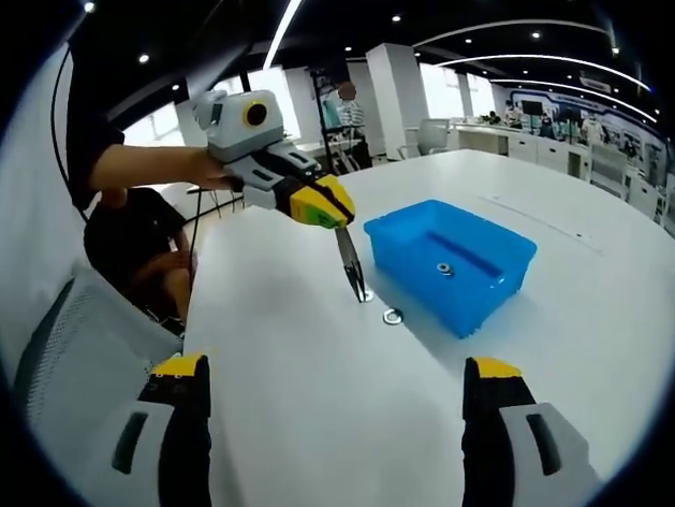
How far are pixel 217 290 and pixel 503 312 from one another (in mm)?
365

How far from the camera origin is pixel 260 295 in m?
0.273

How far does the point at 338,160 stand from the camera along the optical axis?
2242 mm

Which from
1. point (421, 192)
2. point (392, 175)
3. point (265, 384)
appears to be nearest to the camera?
point (265, 384)

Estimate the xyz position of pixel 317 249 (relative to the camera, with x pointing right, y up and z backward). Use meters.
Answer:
(-0.031, 0.006, -0.344)

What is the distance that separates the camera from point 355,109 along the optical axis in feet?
7.228

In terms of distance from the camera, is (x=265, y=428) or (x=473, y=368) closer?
(x=473, y=368)

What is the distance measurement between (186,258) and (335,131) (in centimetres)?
155.3

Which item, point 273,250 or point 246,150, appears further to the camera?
point 273,250

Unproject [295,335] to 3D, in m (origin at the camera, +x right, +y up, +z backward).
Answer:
(-0.041, -0.080, -0.208)

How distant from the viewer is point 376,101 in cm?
408.0

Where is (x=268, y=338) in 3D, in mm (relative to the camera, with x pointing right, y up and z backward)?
(-69, -86, -210)

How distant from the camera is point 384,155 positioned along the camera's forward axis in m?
4.580

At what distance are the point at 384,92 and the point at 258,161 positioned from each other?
4517 mm

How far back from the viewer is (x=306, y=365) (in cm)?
17.7

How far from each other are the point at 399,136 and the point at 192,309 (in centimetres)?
438.4

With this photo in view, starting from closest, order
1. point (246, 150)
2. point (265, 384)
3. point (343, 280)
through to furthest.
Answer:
1. point (265, 384)
2. point (246, 150)
3. point (343, 280)

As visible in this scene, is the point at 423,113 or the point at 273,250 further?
the point at 423,113

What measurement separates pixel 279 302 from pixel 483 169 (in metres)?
0.711

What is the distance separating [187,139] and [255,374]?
4723mm

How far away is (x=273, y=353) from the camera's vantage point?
0.193 metres

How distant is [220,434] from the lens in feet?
0.397

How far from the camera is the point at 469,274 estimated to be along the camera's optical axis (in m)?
0.224
